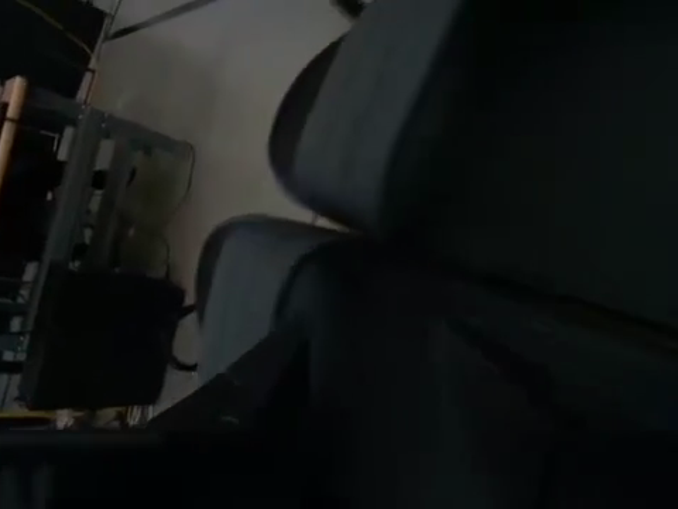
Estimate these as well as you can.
Input: point (157,178) or point (260,37) nearer to camera
Reply in plain English.
Output: Point (260,37) sits closer.
Input: Compute the depth of point (27,58) in camera coordinates. Reply in plain English.
Output: Roughly 3.18 m from the viewpoint.
Input: Compared to point (606,34), how much farther from the lens is point (28,269)? Reply in plain English.
Output: Point (28,269) is farther by 1.98 m.
Input: What's the depth of point (222,201) in this frame? Reply in plain English.
Output: It's 2.12 m away.
